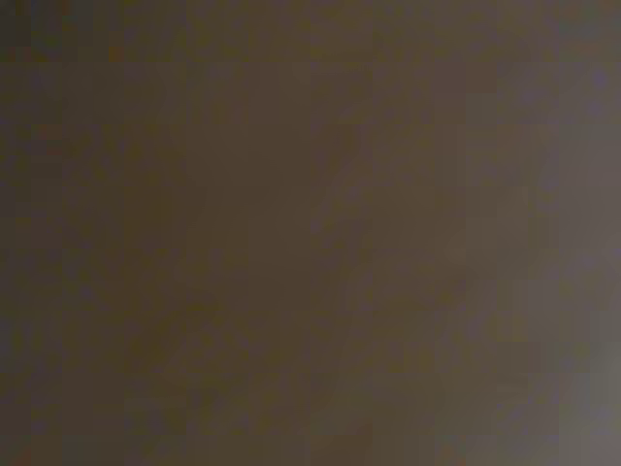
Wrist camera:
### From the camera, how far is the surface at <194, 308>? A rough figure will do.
9cm

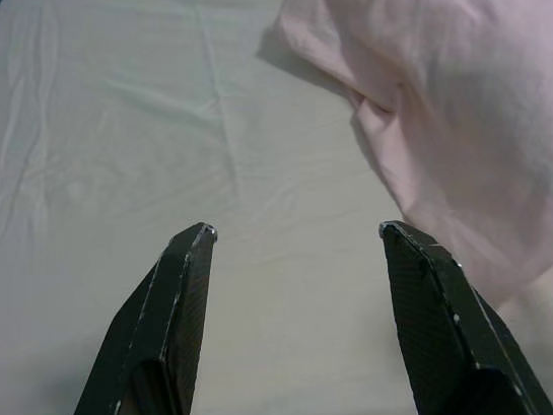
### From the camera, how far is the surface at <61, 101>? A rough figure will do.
57cm

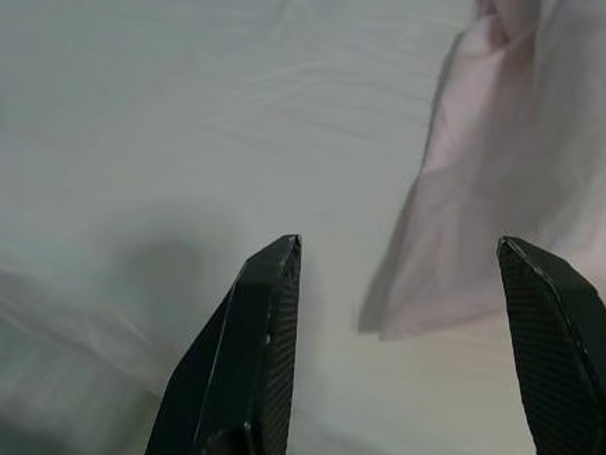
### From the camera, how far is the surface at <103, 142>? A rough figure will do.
36cm

